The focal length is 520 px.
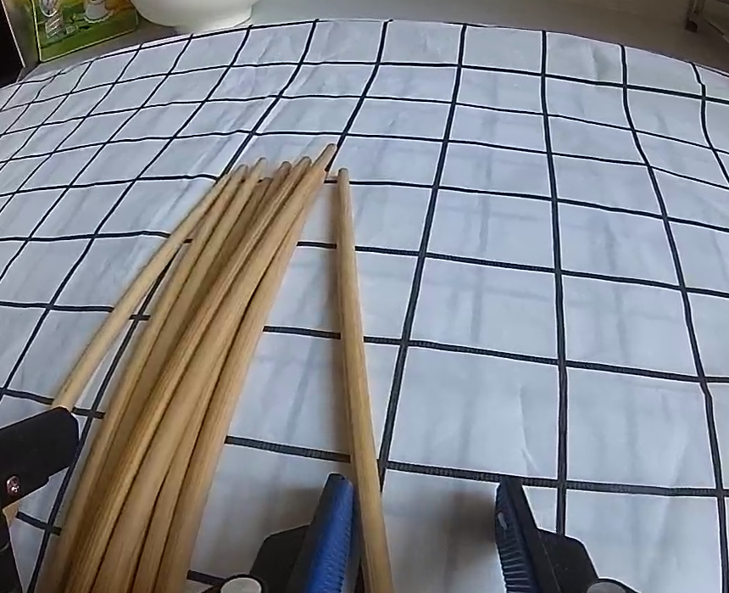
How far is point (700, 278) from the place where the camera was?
16.1cm

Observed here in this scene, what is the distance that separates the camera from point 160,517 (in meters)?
0.116

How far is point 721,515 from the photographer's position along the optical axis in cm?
10.5

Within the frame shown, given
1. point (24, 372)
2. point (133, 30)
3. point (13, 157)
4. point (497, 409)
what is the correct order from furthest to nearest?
1. point (133, 30)
2. point (13, 157)
3. point (24, 372)
4. point (497, 409)

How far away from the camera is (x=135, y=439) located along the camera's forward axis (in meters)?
0.125

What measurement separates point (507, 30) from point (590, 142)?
10.0 centimetres

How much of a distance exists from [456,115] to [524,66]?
6.4 cm

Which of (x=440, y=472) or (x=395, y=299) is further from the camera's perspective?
(x=395, y=299)

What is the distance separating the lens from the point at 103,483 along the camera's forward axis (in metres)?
0.123

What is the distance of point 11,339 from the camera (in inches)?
6.68

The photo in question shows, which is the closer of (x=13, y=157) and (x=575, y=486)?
(x=575, y=486)

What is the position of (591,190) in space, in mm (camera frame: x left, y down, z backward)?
(-91, -46, -197)

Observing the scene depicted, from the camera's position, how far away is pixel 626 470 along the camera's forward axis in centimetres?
11.8

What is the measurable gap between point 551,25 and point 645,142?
0.194 m

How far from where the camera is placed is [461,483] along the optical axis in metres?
0.121

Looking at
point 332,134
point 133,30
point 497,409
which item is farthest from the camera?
point 133,30

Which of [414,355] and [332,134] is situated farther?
[332,134]

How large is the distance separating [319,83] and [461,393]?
206 millimetres

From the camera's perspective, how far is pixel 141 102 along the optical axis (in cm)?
29.2

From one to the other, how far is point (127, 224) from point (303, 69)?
0.144m

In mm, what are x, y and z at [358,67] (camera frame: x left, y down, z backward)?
(6, -133, -282)

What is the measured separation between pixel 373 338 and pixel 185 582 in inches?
3.40

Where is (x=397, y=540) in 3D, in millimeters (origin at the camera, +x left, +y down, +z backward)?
(-7, 57, -113)
